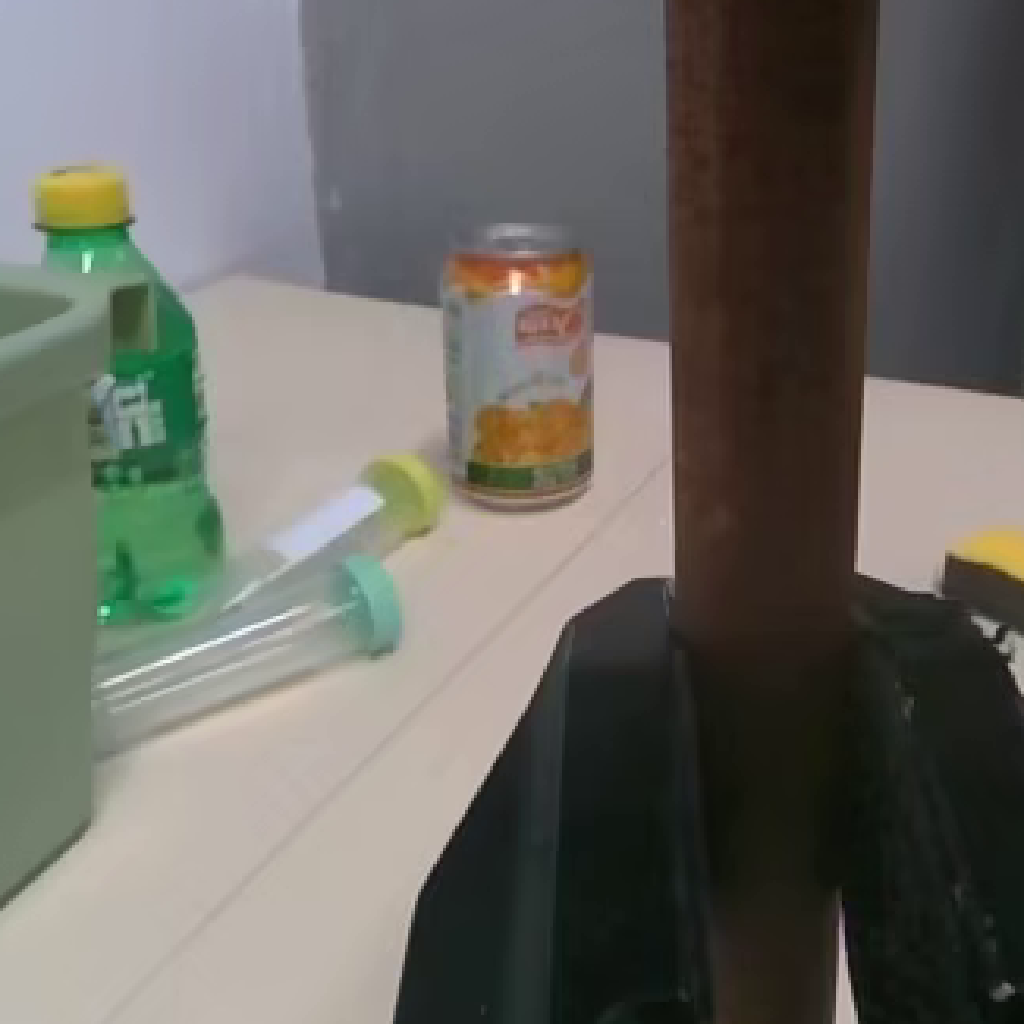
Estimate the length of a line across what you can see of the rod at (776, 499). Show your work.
Actual span ~ 1.1 cm
Edge pixels: (676, 499), (855, 499)
Apparent span = 855 - 676 = 179 px
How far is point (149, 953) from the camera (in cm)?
30.8
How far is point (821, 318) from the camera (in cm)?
7.5
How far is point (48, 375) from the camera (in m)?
0.269
